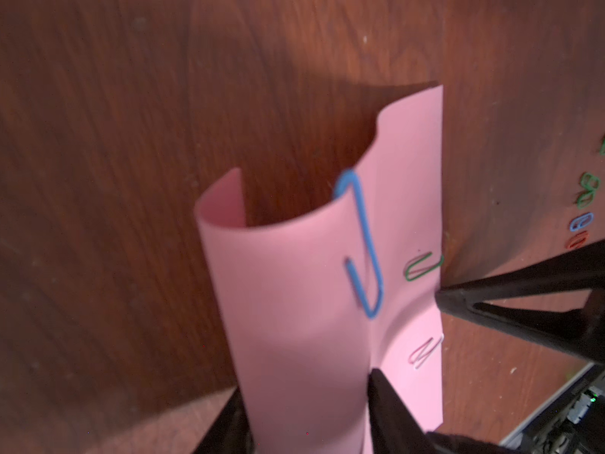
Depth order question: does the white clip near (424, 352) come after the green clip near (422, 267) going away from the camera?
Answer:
Yes.
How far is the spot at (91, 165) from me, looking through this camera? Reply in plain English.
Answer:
Its depth is about 2.5 inches.
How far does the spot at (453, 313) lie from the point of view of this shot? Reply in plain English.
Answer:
The camera is 4.9 inches from the spot at (453, 313).
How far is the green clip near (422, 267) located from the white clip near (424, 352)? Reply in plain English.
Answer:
2.1 inches or so.
